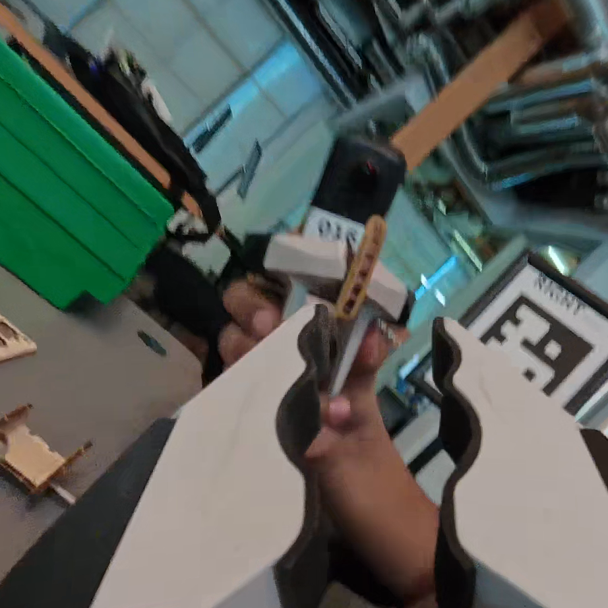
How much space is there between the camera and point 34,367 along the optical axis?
344 mm

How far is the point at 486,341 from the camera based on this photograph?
2.747 feet

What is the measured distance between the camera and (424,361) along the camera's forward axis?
0.865 metres

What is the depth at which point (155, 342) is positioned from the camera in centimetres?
56.0

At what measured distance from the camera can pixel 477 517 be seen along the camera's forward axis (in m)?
0.070

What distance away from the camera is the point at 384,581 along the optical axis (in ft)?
1.197

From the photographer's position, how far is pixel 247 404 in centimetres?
10.0

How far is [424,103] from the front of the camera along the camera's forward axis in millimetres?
4347
